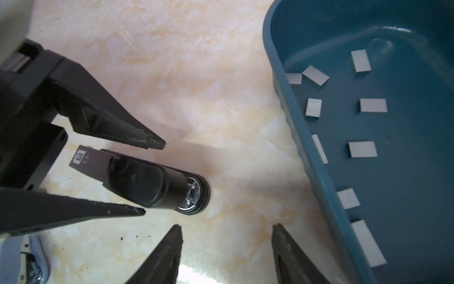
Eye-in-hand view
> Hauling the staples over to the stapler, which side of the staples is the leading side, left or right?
left
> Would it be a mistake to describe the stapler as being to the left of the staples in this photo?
no
